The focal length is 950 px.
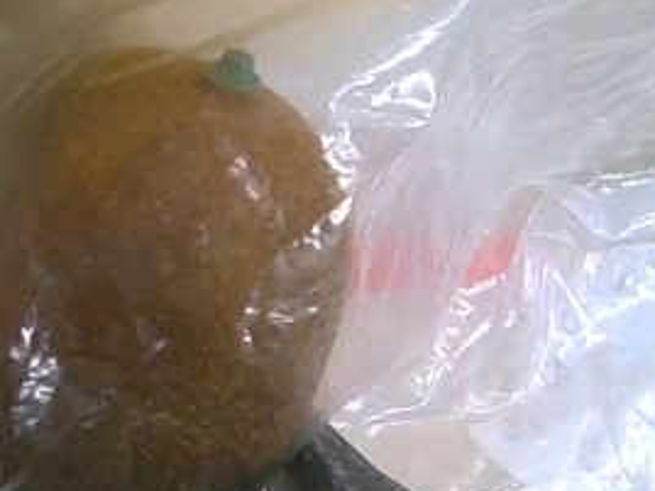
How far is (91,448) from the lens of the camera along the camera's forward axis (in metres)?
0.11

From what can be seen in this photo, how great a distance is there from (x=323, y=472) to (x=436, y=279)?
124 millimetres

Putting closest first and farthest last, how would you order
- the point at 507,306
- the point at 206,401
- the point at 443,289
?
the point at 206,401 → the point at 443,289 → the point at 507,306

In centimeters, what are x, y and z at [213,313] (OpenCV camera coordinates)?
(-1.3, 0.8, 10.6)

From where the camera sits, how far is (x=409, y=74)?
208 mm

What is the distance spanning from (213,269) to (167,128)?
0.02 meters

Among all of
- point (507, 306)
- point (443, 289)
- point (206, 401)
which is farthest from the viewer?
point (507, 306)

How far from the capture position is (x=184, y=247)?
105mm

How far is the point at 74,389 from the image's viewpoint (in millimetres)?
107

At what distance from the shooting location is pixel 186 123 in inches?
4.24

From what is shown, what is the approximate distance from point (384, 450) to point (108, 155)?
147 millimetres

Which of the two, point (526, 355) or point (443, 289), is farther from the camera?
point (526, 355)

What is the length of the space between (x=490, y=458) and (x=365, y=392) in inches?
2.28

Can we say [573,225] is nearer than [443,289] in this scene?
No

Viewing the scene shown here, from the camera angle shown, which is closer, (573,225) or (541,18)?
(541,18)

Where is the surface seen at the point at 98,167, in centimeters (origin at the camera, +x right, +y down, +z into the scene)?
(-2.6, -0.9, 10.5)

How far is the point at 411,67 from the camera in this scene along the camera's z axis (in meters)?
0.21

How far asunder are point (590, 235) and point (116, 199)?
0.627 feet

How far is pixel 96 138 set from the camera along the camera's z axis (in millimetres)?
107

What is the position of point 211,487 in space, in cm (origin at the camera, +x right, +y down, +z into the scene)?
(-1.4, 2.9, 11.2)

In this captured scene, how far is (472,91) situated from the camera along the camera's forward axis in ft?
0.73

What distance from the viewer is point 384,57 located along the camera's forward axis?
0.661 ft
